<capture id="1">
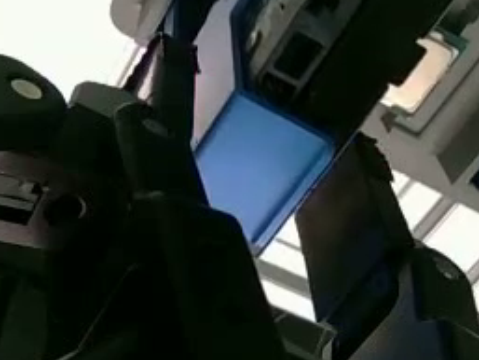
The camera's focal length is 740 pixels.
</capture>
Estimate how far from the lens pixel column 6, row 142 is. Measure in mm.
98 mm
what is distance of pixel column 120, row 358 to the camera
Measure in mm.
80 mm
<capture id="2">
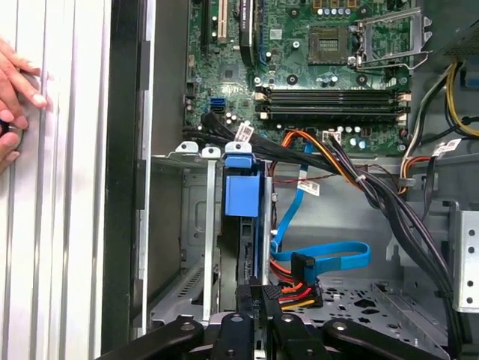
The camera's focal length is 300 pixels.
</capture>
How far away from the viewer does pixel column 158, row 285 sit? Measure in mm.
254 mm
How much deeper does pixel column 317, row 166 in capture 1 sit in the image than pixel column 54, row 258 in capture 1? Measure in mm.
29 mm
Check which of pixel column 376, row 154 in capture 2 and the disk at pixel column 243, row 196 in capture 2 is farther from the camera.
pixel column 376, row 154 in capture 2
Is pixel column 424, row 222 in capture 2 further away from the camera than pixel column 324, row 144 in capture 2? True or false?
false
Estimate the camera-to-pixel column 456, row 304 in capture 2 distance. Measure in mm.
179 mm
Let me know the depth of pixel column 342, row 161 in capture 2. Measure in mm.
275 mm
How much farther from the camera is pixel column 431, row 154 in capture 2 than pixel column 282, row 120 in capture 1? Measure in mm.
189 mm
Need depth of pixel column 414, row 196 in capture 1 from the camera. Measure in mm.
339 mm
